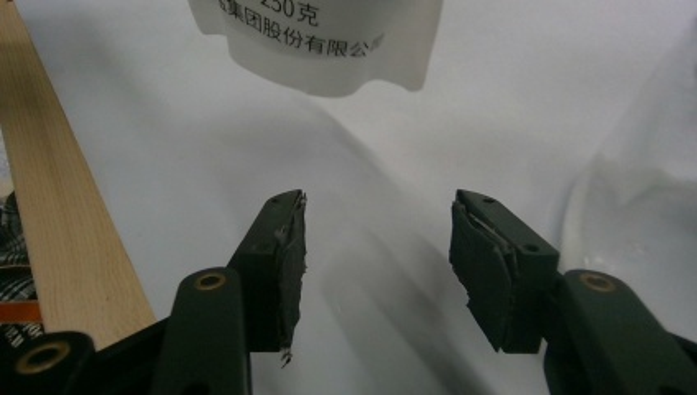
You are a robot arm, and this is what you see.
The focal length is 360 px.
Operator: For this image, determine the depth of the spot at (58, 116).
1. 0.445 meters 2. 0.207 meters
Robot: 2
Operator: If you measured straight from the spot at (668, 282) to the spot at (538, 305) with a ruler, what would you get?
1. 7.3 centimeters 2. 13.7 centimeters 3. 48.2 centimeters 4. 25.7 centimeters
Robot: 1
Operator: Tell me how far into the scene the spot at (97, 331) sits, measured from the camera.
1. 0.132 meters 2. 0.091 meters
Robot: 1
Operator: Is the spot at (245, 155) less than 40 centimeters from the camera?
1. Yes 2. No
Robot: 1
